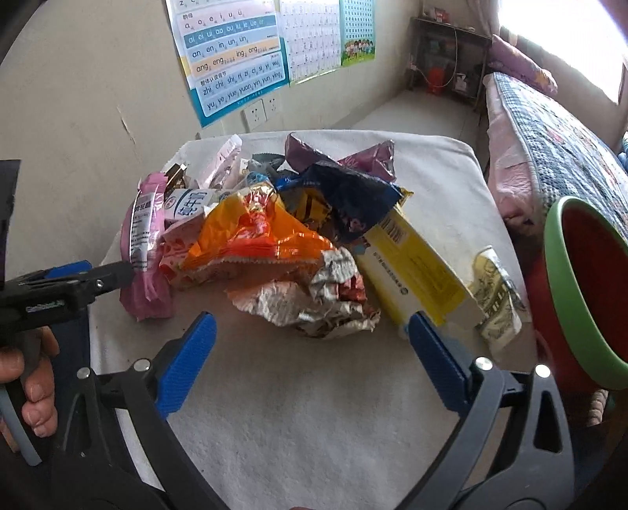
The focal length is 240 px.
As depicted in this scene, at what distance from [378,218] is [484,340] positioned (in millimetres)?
150

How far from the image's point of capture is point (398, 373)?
163mm

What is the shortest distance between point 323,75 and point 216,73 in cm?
54.6

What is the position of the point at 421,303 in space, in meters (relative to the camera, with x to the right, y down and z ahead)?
(0.081, 0.042, 0.162)

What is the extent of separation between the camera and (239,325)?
0.649ft

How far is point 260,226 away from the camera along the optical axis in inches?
6.18

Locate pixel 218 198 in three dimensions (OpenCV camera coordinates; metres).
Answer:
(-0.099, -0.050, 0.240)

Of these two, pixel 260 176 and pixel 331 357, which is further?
pixel 260 176

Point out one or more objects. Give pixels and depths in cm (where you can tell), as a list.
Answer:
- pale yellow sachet [495,294]: 15.7 cm
- yellow box [416,266]: 17.4 cm
- crumpled silver foil wrapper [314,301]: 14.4 cm
- orange snack bag [251,239]: 14.8 cm
- table [314,412]: 15.1 cm
- quilted bed [557,146]

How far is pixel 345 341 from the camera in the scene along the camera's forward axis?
0.603ft

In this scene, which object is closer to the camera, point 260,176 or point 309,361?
point 309,361

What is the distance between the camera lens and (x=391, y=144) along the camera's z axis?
23.6cm

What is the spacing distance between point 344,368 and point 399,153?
0.299 m

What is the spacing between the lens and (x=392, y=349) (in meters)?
0.176

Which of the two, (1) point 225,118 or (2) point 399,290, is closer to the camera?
(2) point 399,290

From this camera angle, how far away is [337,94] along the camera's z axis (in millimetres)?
1015

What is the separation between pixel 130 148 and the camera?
428mm

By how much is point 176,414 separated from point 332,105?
1.228 metres
